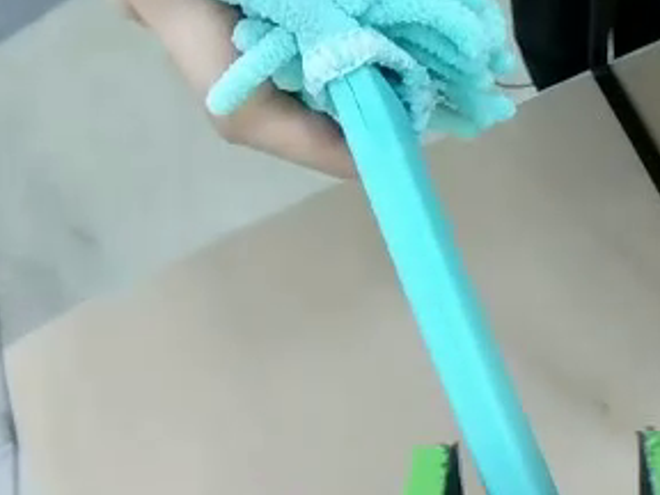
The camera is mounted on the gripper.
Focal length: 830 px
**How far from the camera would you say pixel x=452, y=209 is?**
17.4 inches

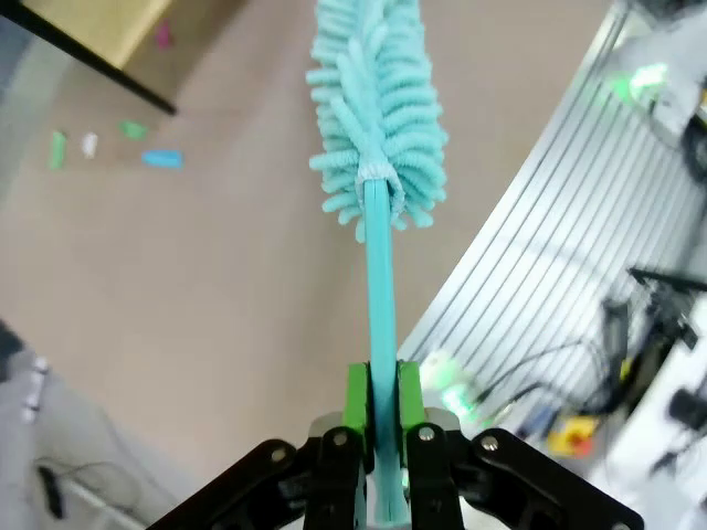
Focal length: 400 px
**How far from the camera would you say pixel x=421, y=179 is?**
6.3 inches

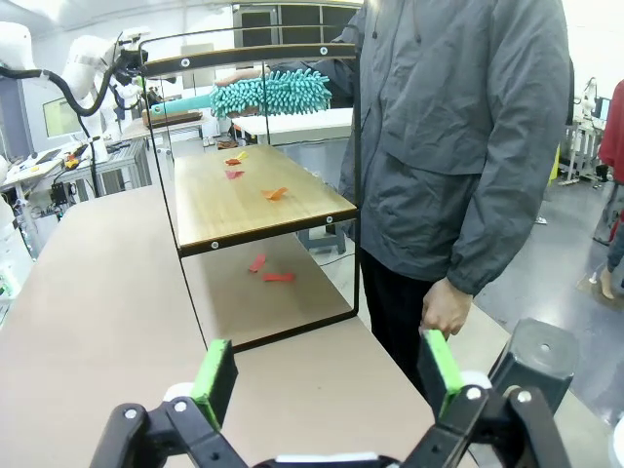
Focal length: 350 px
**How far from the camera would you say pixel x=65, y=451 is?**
10.7 inches

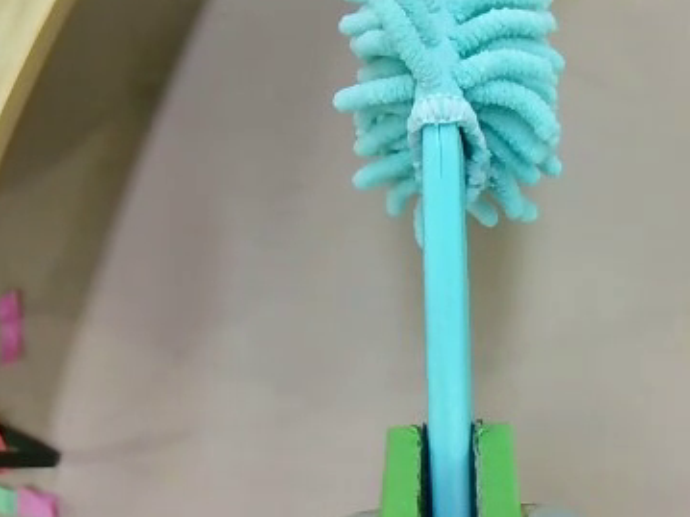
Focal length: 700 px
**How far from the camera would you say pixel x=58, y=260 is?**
18.1 inches

